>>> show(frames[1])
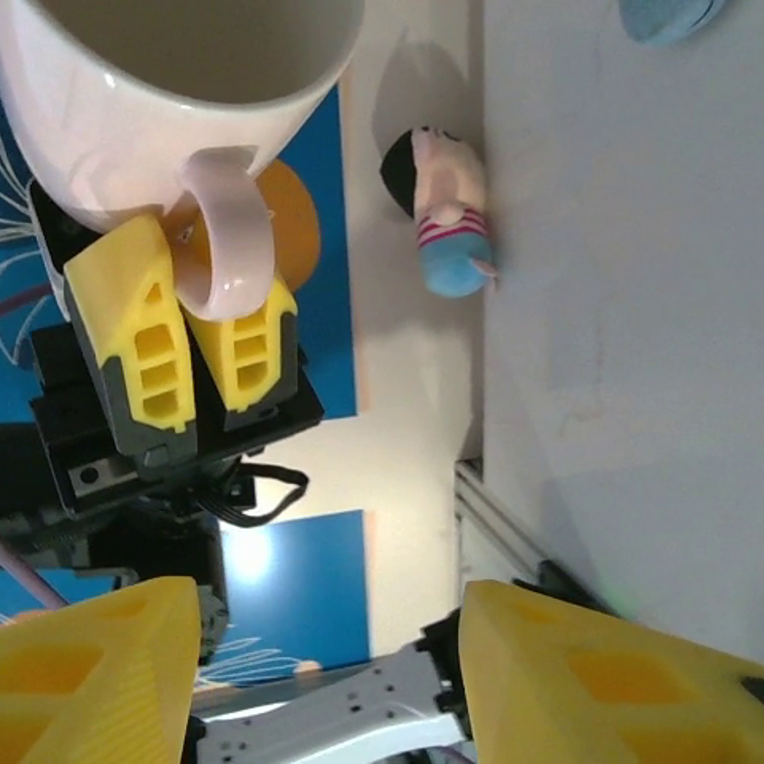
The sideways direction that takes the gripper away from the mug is right.
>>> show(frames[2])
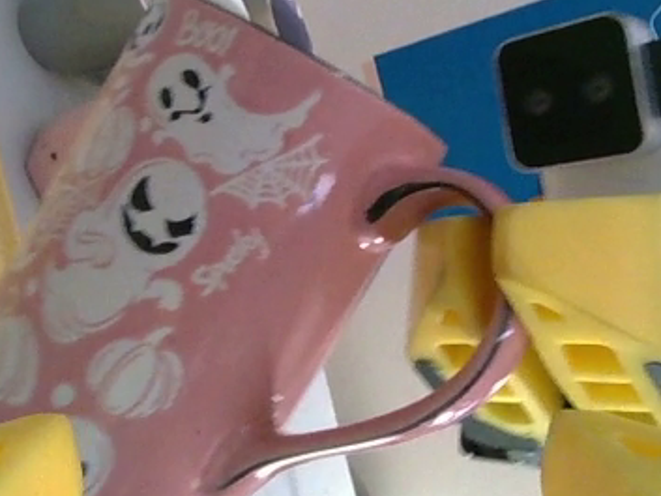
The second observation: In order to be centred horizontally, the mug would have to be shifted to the right.
